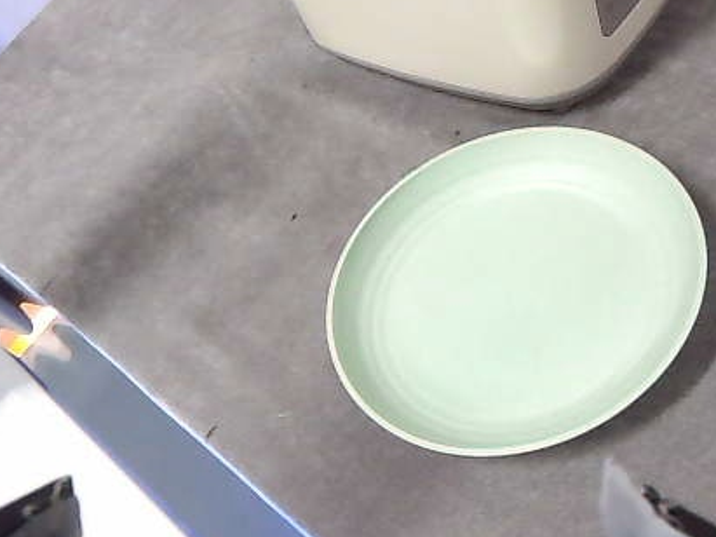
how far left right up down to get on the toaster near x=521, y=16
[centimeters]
right: 9.0, up: 8.3

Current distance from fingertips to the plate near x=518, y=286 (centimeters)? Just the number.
31.2

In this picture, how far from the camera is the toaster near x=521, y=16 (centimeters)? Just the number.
40.5

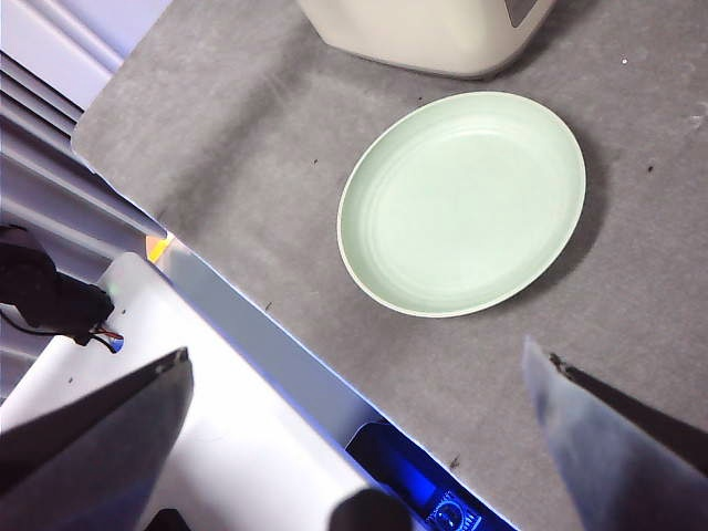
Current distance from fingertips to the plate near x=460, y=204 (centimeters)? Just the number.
29.4

